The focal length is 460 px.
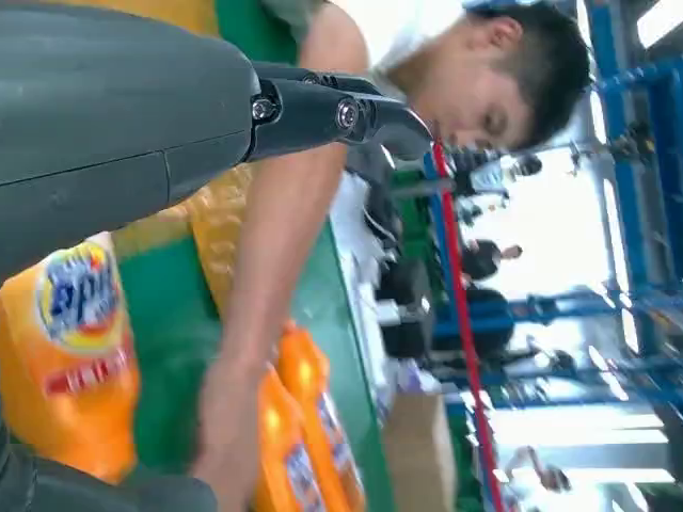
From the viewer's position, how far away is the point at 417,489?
40.44 inches

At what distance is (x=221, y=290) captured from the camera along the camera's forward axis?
1.739 ft

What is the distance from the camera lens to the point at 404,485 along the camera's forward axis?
1.029 metres

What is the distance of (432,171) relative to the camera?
271.8 centimetres
